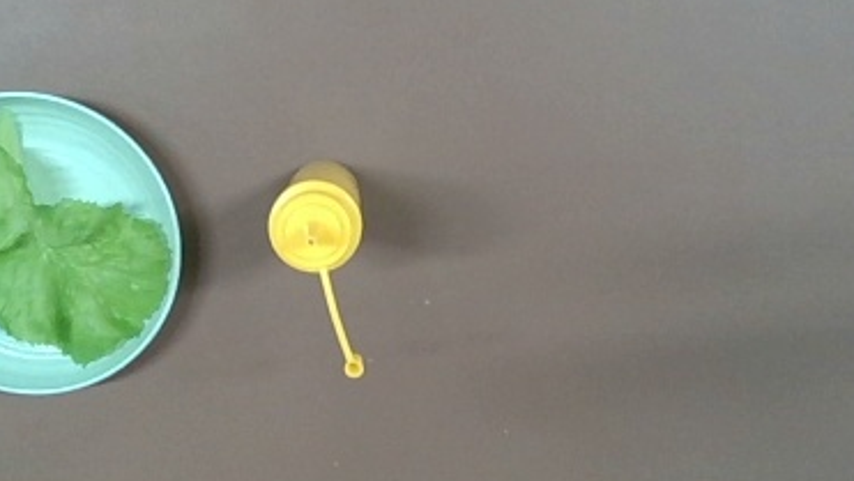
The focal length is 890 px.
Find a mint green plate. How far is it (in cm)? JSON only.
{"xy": [79, 150], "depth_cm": 57.6}
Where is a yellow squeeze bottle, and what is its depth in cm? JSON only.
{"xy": [314, 224], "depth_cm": 44.3}
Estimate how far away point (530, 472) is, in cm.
62.9
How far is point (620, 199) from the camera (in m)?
0.593
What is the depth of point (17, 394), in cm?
61.6
